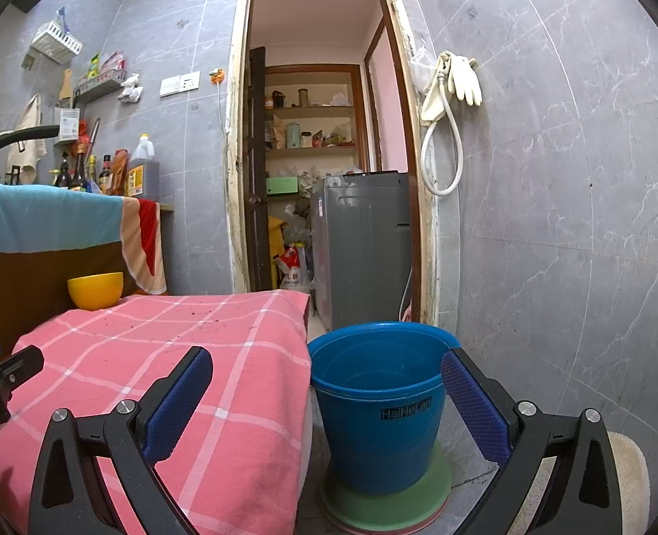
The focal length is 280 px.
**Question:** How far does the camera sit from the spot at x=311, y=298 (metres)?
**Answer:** ~1.938 m

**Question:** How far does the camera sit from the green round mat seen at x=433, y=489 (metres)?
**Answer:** ~0.385 m

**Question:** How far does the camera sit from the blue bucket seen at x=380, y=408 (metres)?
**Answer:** ~0.322 m

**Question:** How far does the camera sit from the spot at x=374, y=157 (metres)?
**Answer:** ~2.044 m

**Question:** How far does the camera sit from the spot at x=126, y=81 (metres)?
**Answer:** ~0.703 m

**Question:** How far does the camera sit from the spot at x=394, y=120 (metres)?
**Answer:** ~1.581 m

